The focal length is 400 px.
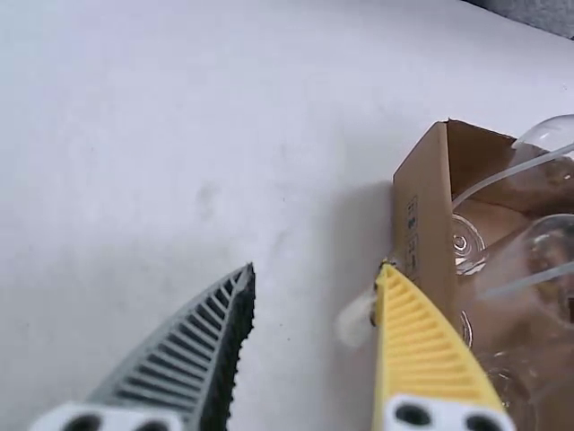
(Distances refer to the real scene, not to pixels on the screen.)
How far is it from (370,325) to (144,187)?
13.7 centimetres

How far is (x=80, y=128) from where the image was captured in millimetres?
229

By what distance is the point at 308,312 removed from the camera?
0.20 m

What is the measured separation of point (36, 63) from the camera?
0.25 metres

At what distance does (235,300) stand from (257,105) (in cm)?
17.6

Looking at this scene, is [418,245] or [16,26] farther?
[16,26]

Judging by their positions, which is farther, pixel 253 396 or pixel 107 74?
pixel 107 74

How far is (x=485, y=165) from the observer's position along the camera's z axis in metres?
0.22

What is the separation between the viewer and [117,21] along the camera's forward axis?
0.908 feet

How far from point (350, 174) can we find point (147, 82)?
0.455 feet

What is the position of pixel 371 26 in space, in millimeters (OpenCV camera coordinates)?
(66, -151, 321)

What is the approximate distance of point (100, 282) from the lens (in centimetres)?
18.9

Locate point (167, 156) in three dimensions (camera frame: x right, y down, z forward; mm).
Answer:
(-68, -34, 229)

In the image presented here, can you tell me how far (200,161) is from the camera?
0.758 feet

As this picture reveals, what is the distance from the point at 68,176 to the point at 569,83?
1.180 feet

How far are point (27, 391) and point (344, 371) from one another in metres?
0.13

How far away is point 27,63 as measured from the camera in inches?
9.68

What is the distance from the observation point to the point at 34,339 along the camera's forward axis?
0.17m

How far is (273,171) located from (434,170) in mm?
90

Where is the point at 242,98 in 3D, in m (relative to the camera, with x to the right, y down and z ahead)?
(-0.029, -0.077, 0.261)
